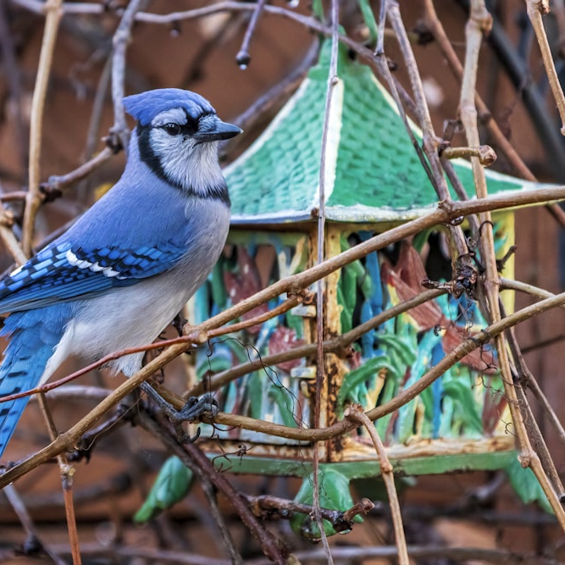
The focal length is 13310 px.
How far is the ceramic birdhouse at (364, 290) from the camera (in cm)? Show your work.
Edge pixels: (345, 48), (345, 477)
Real size ~ 20.6 cm
Size in the image = 477 - 48 = 429 px
Depth = focal length * real size / size in the image = 13310 * 20.6 / 429 = 639.1 cm
